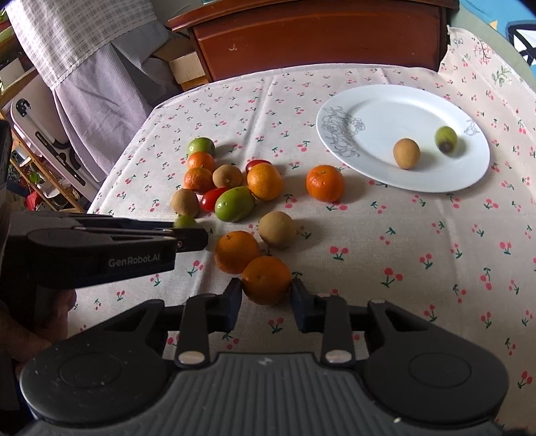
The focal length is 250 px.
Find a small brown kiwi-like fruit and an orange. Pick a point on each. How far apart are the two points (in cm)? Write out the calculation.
Small brown kiwi-like fruit: at (185, 203), depth ≈ 22.5 cm
Orange: at (267, 277), depth ≈ 13.4 cm
Offset across the image ≈ 9.0 cm
Depth offset = 22.5 - 13.4 = 9.1 cm
Distance = sqrt(offset across the image^2 + depth offset^2) = sqrt(9.0^2 + 9.1^2) = 12.8 cm
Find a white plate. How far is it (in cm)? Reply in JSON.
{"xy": [360, 124], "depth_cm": 25.3}
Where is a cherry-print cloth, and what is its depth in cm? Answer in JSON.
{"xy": [453, 258], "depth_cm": 14.7}
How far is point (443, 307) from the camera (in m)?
0.131
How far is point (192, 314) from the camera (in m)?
0.080
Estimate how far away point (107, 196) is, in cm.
30.4
